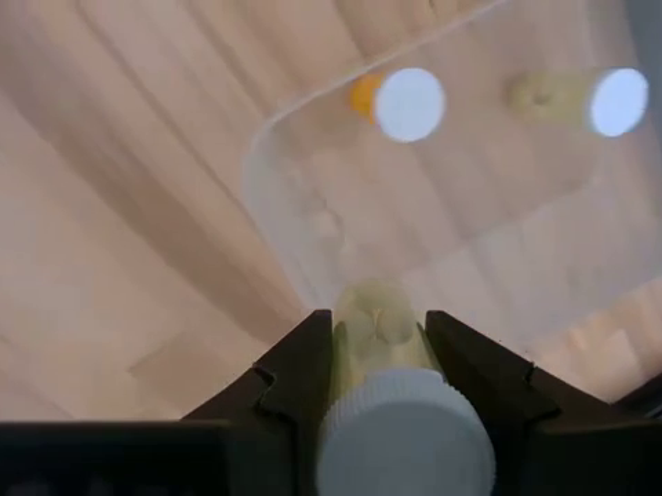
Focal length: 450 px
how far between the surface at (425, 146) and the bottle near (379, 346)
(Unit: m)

0.182 meters

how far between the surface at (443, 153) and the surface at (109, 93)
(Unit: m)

0.170 meters

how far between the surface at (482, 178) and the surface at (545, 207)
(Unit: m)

0.050 meters

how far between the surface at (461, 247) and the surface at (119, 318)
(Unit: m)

0.204 meters

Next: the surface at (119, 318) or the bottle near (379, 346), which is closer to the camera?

the bottle near (379, 346)

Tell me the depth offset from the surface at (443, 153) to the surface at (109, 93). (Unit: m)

-0.038 meters

